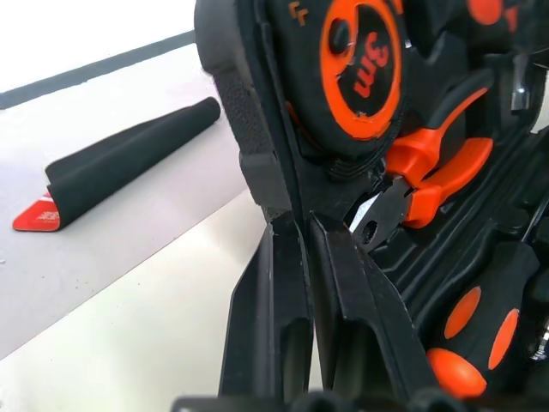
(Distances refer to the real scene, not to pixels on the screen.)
Please determine how far apart the spot at 500,318 and the spot at 232,313 are. A rough figure will do.
11 centimeters
How much depth separates the spot at 232,313 from the spot at 327,66? A rough figure will do.
3 centimeters
Depth to the spot at 508,234, please. A rough figure will do.
15 centimeters
Say the depth of the spot at 190,221. A rough figure will do.
24 centimeters
